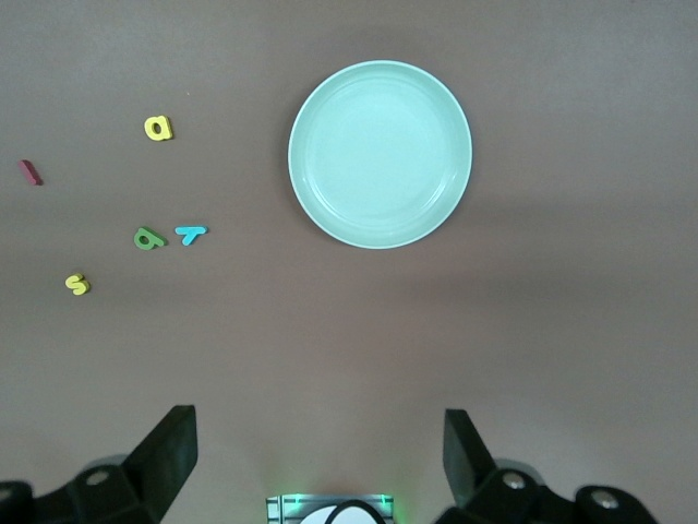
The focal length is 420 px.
Would a ruler show the blue plate seen at (382, 146) as wider than 400 mm?
Options: Yes | No
No
Tell me the distance from the camera to the blue plate seen at (382, 146).
Options: 470 mm | 962 mm
470 mm
